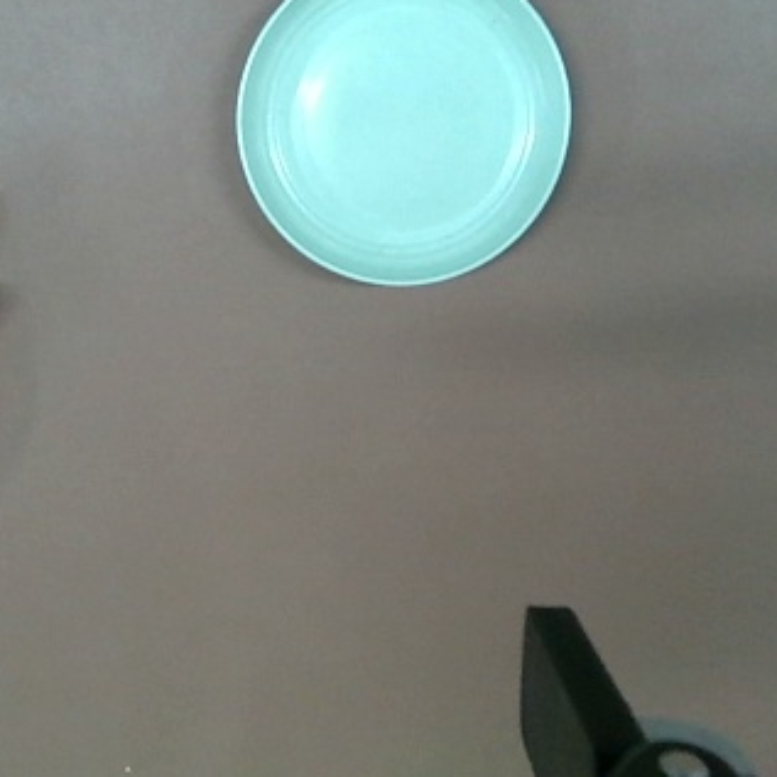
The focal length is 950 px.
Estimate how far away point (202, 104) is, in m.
0.591
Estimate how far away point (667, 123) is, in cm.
58.5
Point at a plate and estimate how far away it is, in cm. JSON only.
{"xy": [403, 101], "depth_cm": 58.3}
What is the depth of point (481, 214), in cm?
59.0
